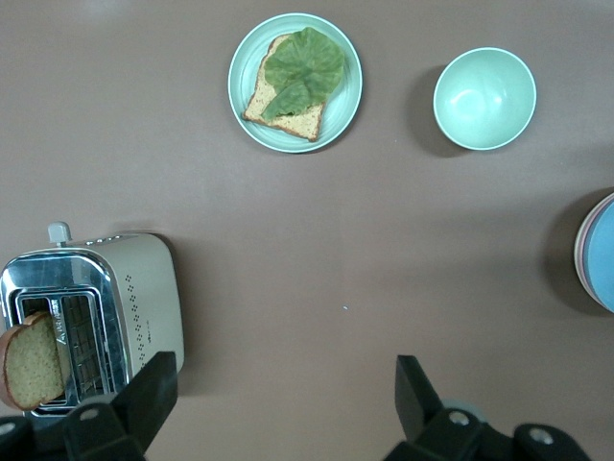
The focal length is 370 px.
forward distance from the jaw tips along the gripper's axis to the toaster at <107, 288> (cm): 28
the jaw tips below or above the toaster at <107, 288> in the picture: below
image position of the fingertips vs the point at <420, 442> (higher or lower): higher
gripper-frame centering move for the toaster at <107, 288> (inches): left 9, then down 1
